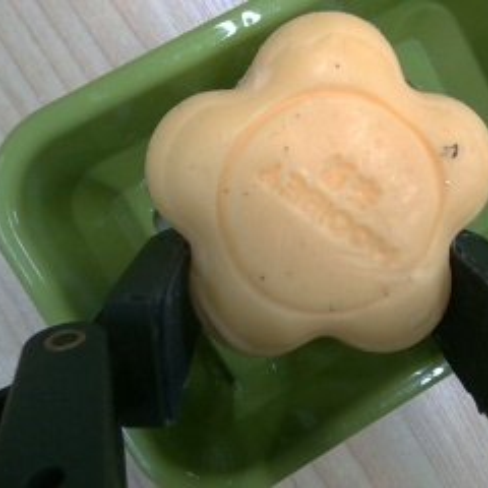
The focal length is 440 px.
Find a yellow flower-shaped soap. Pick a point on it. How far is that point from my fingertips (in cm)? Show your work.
Where the fingertips would meet: at (322, 269), depth ≈ 11.2 cm
Yellow flower-shaped soap: at (320, 167), depth ≈ 6.5 cm
Ahead = object depth − fingertip depth = 6.5 − 11.2 = -4.7 cm
Right of the fingertips ≈ -0.4 cm
Down from the fingertips ≈ -1.8 cm
Straight-line distance = √(ahead² + right² + down²) = √((-4.7)² + (-0.4)² + (-1.8)²) = 5.0 cm
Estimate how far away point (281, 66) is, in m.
0.068
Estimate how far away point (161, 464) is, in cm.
8.8
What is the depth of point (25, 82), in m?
0.118
